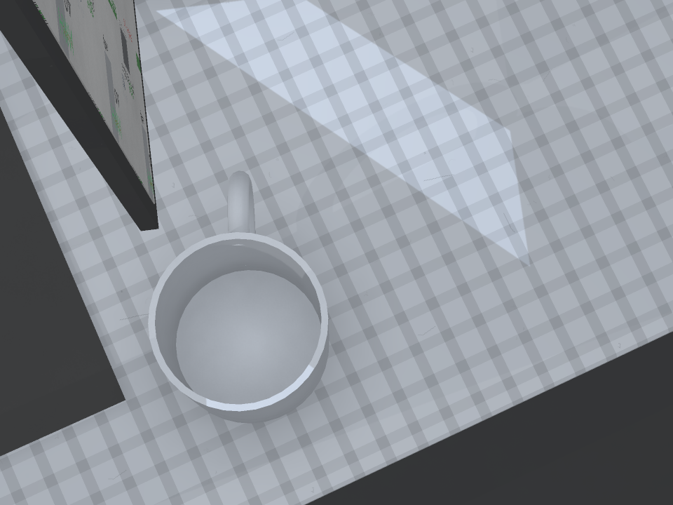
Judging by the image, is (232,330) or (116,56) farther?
(232,330)

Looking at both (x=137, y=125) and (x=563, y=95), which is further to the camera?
(x=563, y=95)

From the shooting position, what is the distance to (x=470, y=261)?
0.777 m

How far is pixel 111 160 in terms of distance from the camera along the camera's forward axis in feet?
1.772

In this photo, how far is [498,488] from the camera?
4.897 feet

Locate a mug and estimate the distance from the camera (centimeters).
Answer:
(240, 320), 76.8 centimeters

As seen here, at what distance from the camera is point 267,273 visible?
772mm

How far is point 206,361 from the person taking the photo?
765 mm

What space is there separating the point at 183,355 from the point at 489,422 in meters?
0.781

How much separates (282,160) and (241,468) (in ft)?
0.518

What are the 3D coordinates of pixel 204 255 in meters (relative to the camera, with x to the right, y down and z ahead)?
(-0.061, 0.001, 0.702)

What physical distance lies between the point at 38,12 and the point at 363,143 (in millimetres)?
393

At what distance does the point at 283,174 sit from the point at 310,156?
0.017 m

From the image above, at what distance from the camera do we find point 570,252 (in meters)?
0.778

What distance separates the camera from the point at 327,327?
26.64 inches

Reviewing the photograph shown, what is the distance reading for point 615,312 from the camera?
77.3cm

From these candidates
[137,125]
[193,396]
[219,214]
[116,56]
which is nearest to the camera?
[116,56]

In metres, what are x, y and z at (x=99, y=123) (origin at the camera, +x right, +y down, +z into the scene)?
(-0.079, -0.043, 0.508)
